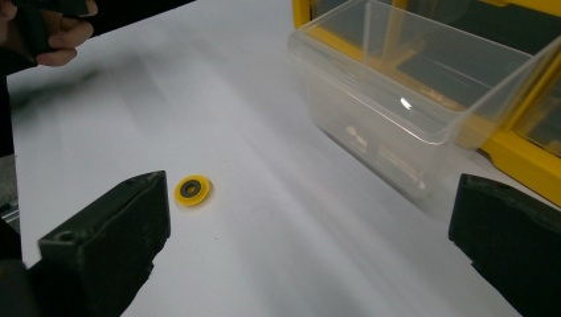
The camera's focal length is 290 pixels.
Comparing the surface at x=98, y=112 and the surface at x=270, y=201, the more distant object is the surface at x=98, y=112.
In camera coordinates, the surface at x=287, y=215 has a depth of 21.9 cm.
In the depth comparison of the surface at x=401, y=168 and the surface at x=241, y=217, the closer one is the surface at x=401, y=168.
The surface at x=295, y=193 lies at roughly 23.1 cm from the camera.
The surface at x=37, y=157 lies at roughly 29.3 cm from the camera.
